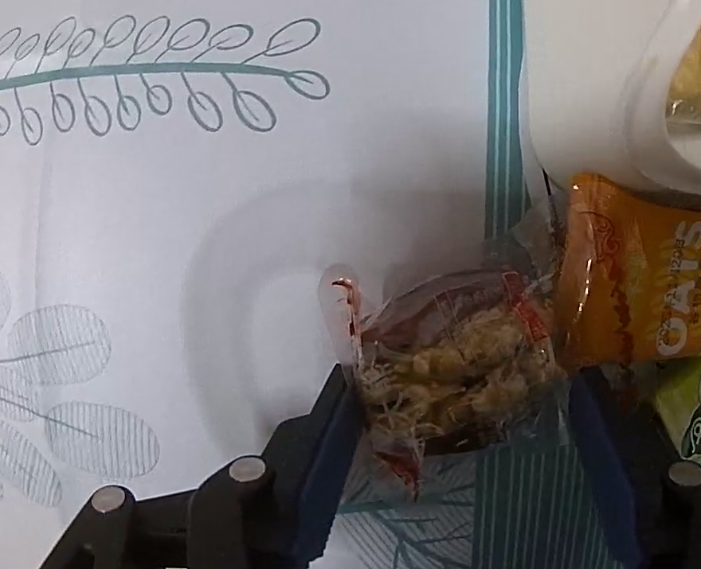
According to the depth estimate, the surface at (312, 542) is 8 cm from the camera.
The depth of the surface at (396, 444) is 11 cm.
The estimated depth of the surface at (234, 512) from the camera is 7 cm.
